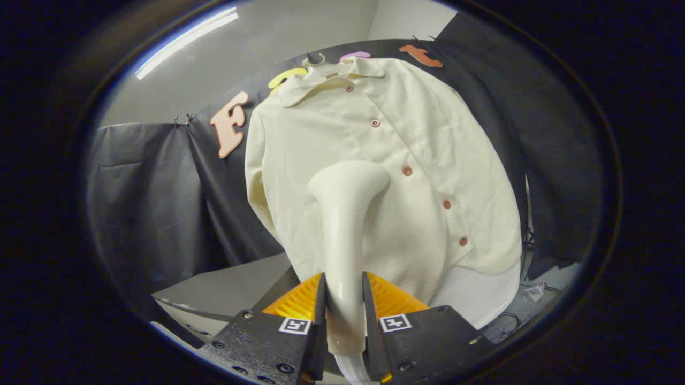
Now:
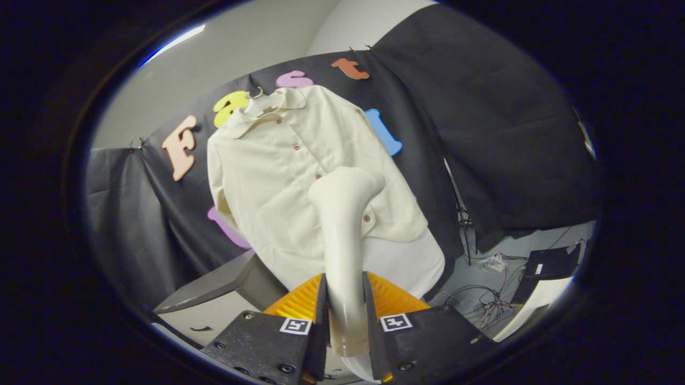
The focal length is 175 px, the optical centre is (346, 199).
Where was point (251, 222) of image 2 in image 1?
[293, 224]
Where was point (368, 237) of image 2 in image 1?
[456, 266]
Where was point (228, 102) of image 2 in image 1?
[284, 79]
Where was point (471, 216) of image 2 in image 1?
[534, 239]
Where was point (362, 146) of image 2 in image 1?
[464, 135]
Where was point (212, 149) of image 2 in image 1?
[255, 120]
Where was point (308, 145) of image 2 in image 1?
[392, 121]
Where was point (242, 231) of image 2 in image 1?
[279, 234]
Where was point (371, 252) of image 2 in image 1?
[454, 283]
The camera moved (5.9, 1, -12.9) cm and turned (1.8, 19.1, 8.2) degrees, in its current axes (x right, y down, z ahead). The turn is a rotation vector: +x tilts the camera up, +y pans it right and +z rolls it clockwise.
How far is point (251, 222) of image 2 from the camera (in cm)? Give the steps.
In image 1: (293, 224)
Lens distortion: too large to triangulate
Depth ≈ 33.5 cm
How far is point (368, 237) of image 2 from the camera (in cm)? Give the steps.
In image 1: (456, 266)
Lens distortion: too large to triangulate
Depth ≈ 38.8 cm
